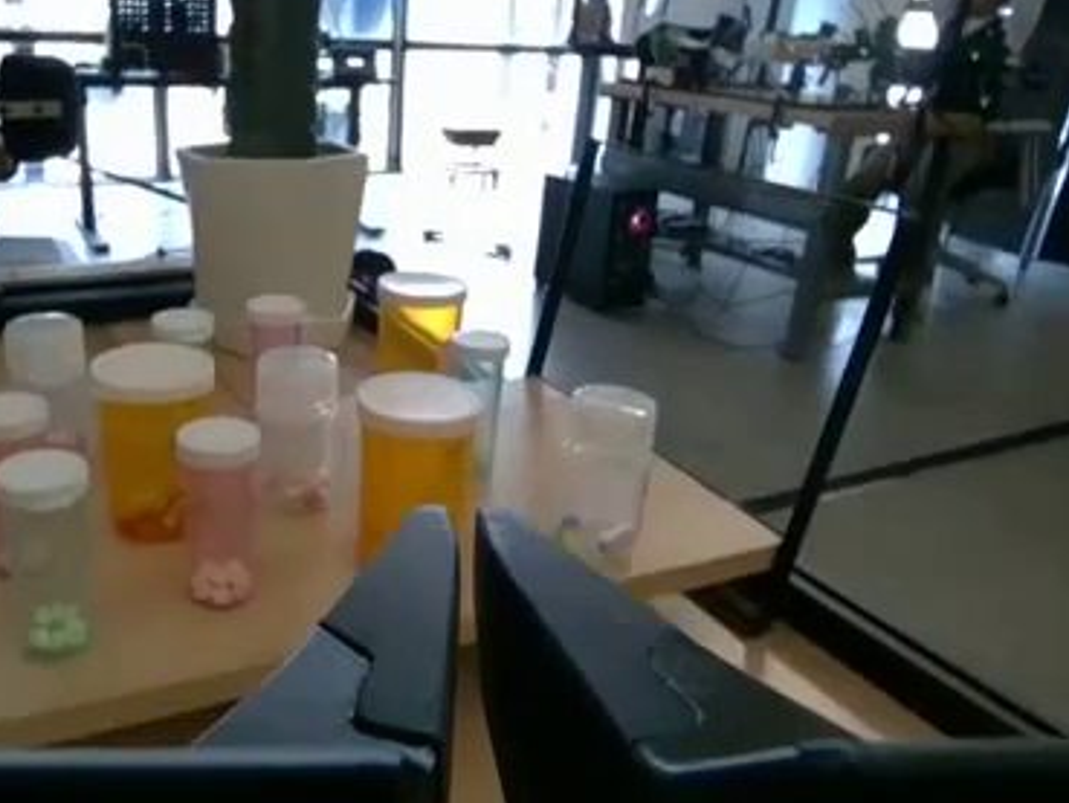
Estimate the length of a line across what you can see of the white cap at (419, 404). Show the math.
True size ≈ 4.2 cm
Opposite edges: (360, 404), (482, 404)
Apparent size = 482 - 360 = 122 px
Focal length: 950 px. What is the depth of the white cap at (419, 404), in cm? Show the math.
Distance from the camera = focal length * true size / apparent size = 950 * 4.2 / 122 = 32.7 cm
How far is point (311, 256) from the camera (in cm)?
66.9
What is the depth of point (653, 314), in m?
3.253
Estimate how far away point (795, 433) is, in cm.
241.1
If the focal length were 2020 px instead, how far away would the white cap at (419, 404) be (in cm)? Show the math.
Distance from the camera = focal length * true size / apparent size = 2020 * 4.2 / 122 = 69.5 cm
